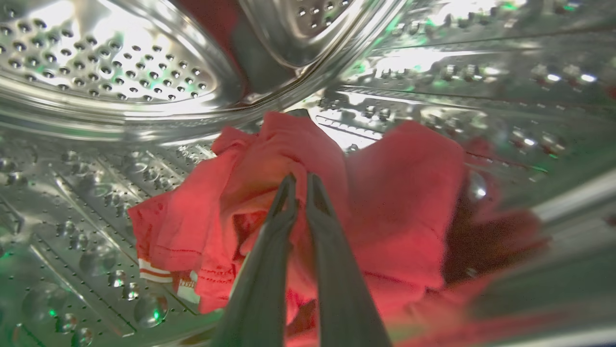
Depth to point [356, 43], please. (Unit: centimeters) Round it.
29 centimeters
Tell me how far into the scene point [363, 35] sits, measured from the camera. (Unit: centimeters) Round it.
29 centimeters
Camera-to-point [360, 26] range? (Unit: centimeters) Round it.
28 centimeters
Give me the depth of point [248, 83]. (Unit: centimeters) Round it.
33 centimeters
Compute the norm of the vector from point [42, 154] to point [363, 35]. (Unit: centimeters) Round it.
37 centimeters
Depth of point [42, 154] from the viewer? (Unit: centimeters) Round it.
23 centimeters
Between point [330, 48] and point [315, 86], what's the distance? (Unit: centimeters) Round it.
5 centimeters
